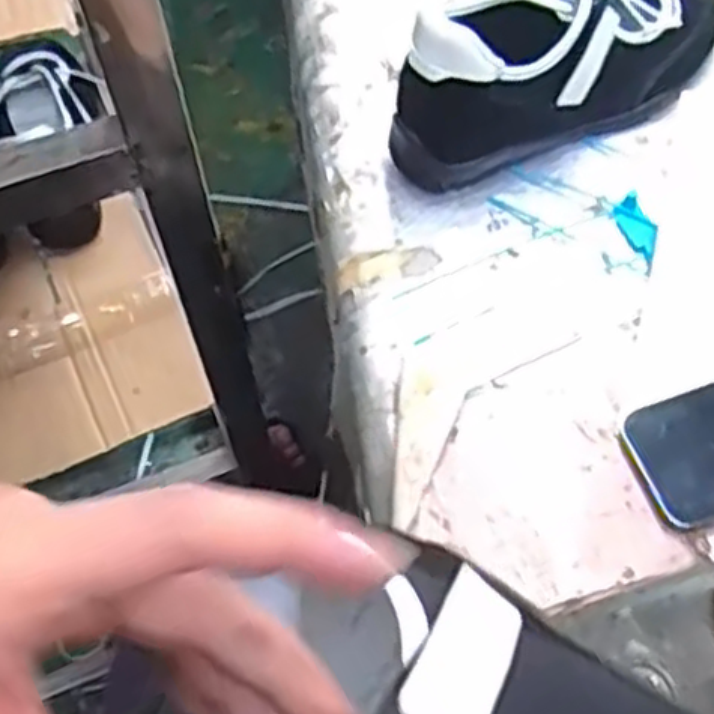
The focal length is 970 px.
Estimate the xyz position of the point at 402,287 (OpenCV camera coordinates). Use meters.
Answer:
(0.027, -0.041, 0.583)

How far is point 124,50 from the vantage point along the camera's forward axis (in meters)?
0.401

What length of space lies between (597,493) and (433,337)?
0.128 metres

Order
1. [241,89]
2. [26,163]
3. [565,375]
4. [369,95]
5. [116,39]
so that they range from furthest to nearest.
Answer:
[241,89] → [369,95] → [565,375] → [26,163] → [116,39]

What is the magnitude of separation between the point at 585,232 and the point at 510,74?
107 mm

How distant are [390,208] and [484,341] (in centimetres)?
11.6

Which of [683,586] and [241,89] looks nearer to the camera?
[683,586]

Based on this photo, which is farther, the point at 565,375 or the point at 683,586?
the point at 565,375

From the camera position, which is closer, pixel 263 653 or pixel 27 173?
pixel 263 653

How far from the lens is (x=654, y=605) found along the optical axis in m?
0.415

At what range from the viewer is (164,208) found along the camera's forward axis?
492 mm

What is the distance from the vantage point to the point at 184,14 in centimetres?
172.1

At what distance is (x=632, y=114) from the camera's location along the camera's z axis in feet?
2.052

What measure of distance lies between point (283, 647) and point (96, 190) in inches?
11.85

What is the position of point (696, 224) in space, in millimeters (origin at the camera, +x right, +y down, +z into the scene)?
(214, -83, 611)

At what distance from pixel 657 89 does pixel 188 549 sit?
20.70 inches

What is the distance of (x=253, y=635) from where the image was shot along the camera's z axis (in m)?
0.217

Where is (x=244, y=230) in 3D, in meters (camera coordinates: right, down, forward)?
(-0.173, -0.194, 1.499)

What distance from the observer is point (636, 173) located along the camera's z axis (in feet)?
2.032

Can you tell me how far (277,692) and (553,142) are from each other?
48.2 centimetres

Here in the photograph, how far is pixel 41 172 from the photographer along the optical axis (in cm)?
44.3

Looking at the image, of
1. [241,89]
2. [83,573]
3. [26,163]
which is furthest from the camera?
[241,89]

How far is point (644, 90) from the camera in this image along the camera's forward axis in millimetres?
618
